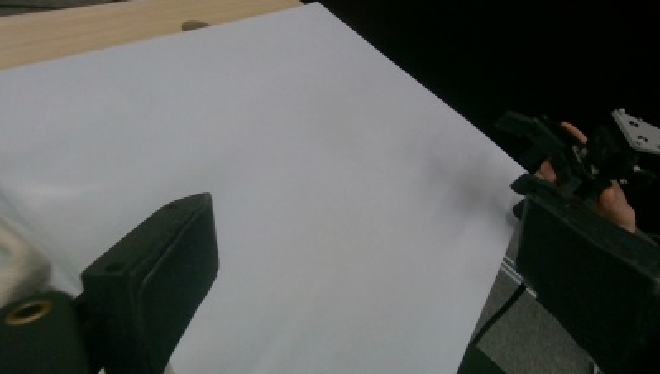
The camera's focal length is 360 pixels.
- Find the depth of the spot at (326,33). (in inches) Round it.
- ~24 inches
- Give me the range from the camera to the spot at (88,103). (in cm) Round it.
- ~35 centimeters
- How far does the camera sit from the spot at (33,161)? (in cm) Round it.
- ~29 centimeters
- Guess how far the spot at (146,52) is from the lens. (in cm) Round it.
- ~42 centimeters
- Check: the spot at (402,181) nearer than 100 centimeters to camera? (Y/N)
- Y
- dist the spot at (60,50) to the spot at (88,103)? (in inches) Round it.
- ~4 inches
